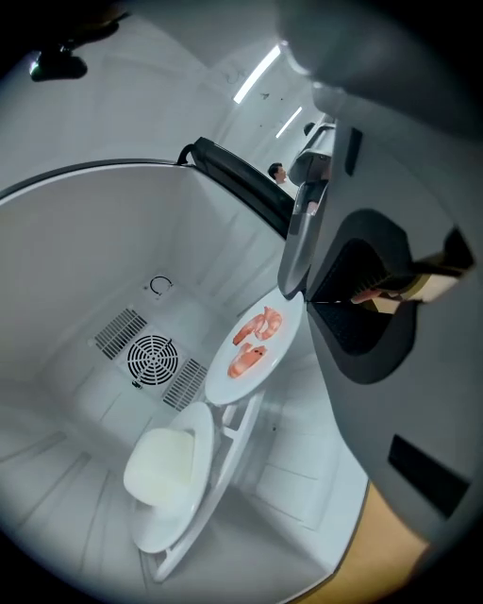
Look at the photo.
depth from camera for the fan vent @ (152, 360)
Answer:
0.199m
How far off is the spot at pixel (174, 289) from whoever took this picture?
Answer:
0.283m
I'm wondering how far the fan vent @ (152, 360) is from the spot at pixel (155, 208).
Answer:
0.228m
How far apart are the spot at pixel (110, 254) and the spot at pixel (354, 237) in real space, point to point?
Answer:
0.244m
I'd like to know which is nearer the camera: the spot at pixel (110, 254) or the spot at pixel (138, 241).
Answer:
The spot at pixel (110, 254)
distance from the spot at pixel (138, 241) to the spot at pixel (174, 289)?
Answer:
0.123m
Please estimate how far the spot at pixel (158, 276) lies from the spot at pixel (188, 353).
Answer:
0.171m
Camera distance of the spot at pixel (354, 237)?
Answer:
0.049m
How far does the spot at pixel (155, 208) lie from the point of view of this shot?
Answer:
0.162m
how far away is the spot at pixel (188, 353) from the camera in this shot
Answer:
0.240m
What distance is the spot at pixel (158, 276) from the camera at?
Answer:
0.274m
